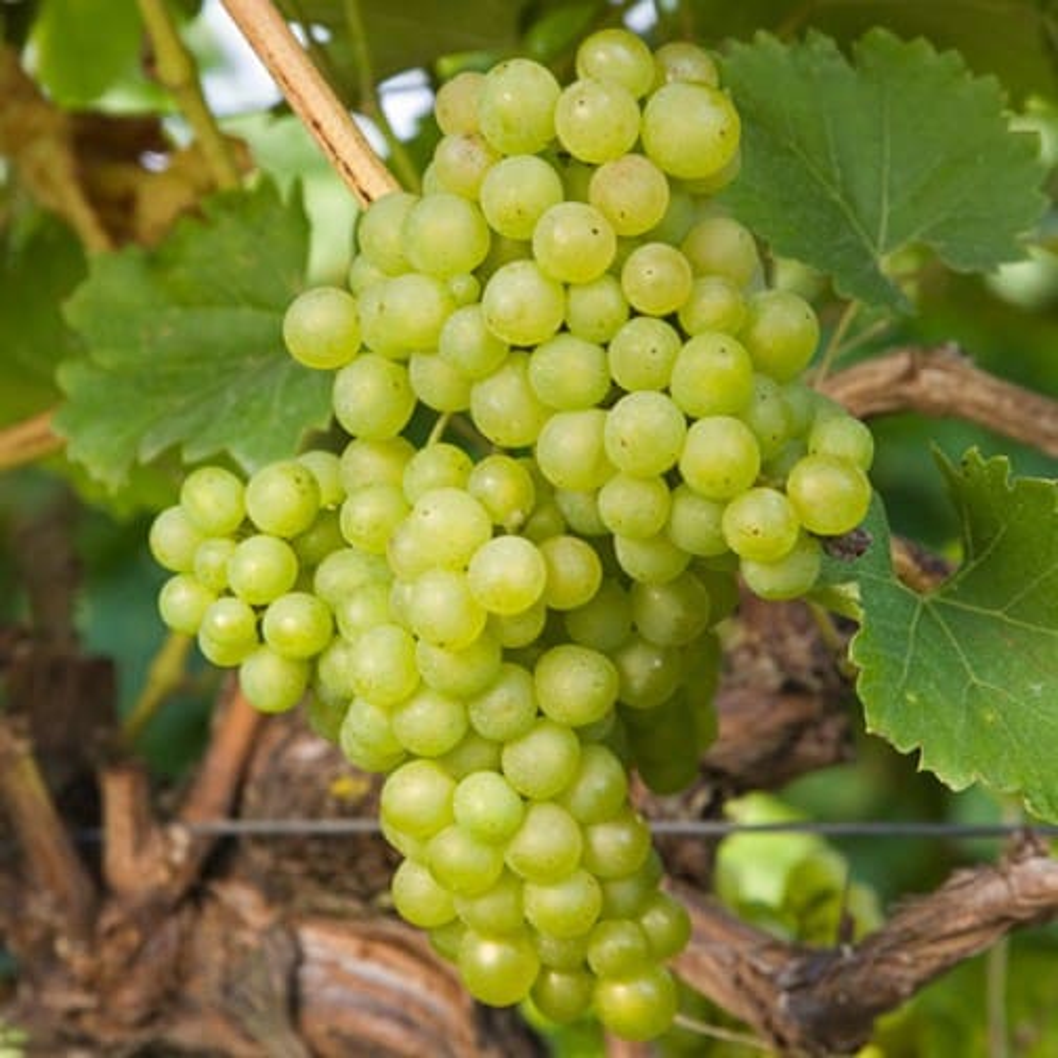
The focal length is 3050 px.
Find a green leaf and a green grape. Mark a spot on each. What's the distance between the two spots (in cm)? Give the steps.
Green leaf: at (880, 160), depth ≈ 66.4 cm
Green grape: at (519, 106), depth ≈ 53.2 cm
Gap across the image ≈ 7.8 cm
Depth gap = 66.4 - 53.2 = 13.2 cm
Total distance = √(gap across the image² + depth gap²) = √(7.8² + 13.2²) = 15.3 cm
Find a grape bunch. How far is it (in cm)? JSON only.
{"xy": [530, 517], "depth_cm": 54.3}
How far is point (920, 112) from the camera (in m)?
0.675
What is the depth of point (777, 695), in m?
0.791
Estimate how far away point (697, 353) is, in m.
0.518
